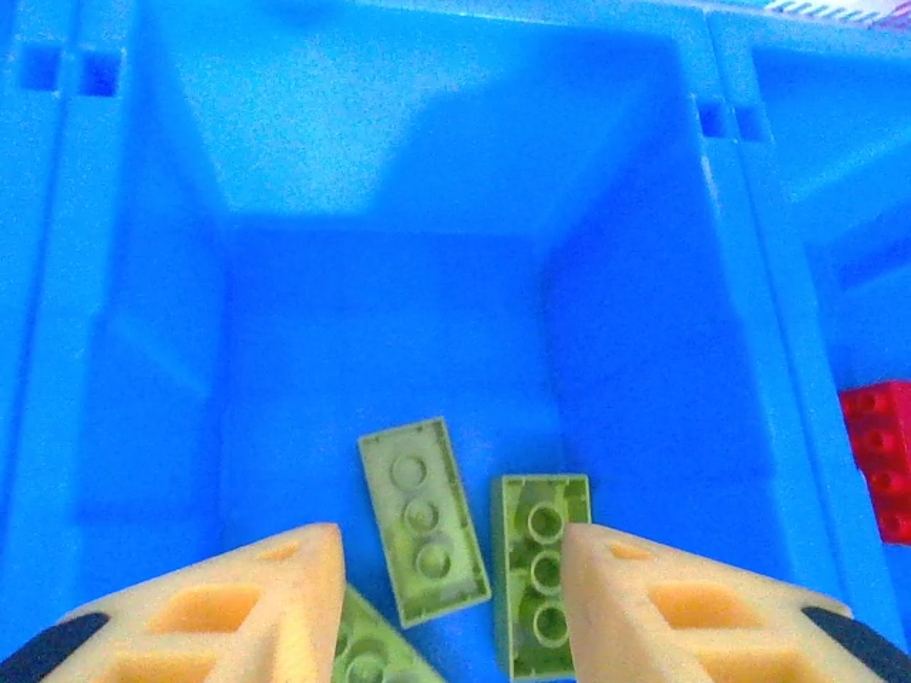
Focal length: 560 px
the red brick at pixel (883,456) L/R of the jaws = right
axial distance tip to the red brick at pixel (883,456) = 0.11 meters
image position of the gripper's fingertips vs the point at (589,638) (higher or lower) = higher
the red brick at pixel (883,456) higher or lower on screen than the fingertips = higher
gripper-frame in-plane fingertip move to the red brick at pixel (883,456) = right 0.18 meters, down 0.07 meters
